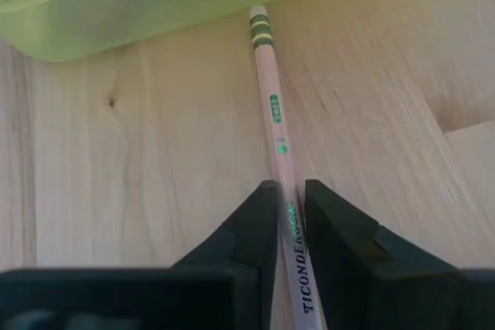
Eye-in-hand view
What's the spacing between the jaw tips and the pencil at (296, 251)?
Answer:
Around 1.9cm
